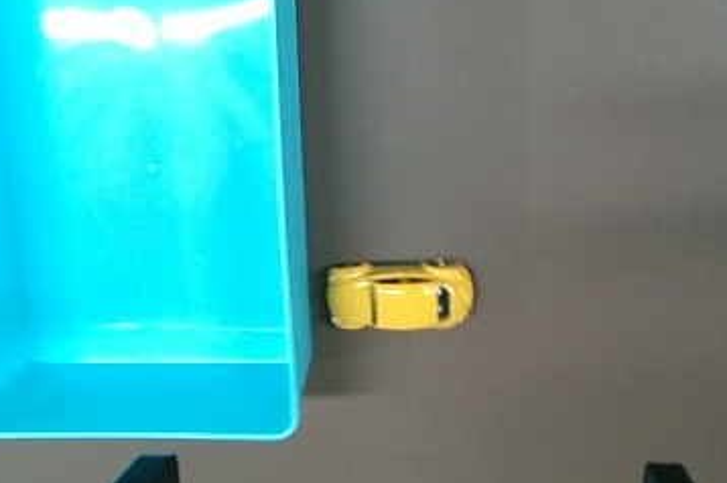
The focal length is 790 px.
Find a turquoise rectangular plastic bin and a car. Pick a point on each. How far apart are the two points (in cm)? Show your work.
Turquoise rectangular plastic bin: at (86, 78), depth ~ 56.0 cm
Car: at (425, 293), depth ~ 55.9 cm
Offset in the image plane ~ 28.7 cm
Depth offset = 56.0 - 55.9 = 0.1 cm
Total distance = sqrt(offset in the image plane**2 + depth offset**2) = sqrt(28.7**2 + 0.1**2) = 28.7 cm
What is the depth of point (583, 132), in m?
0.569
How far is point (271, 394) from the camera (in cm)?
55.2
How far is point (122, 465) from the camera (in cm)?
62.5
